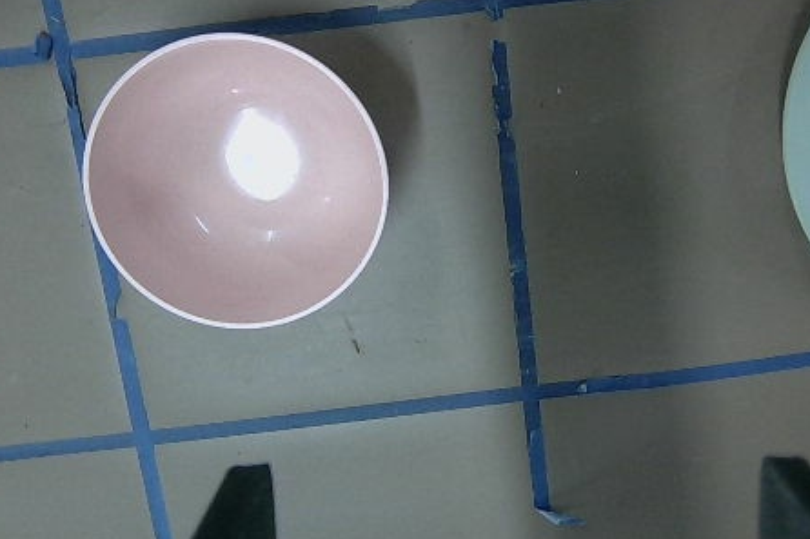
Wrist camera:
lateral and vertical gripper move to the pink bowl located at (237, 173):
Left 0.130 meters; up 0.032 meters.
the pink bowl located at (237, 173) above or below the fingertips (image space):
Above.
